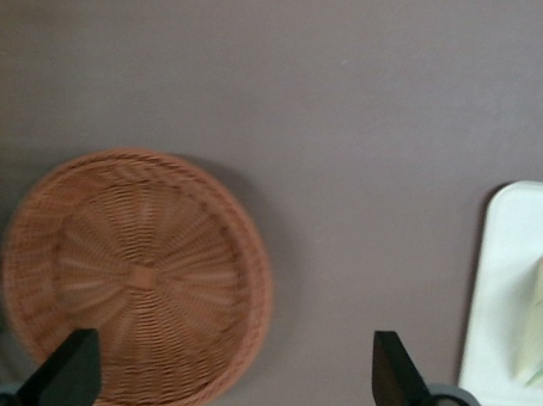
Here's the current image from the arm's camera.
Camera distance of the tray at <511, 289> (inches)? 20.1
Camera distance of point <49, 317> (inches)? 21.0
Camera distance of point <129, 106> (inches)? 20.2
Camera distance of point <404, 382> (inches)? 4.6
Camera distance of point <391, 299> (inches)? 20.7
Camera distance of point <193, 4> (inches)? 19.3
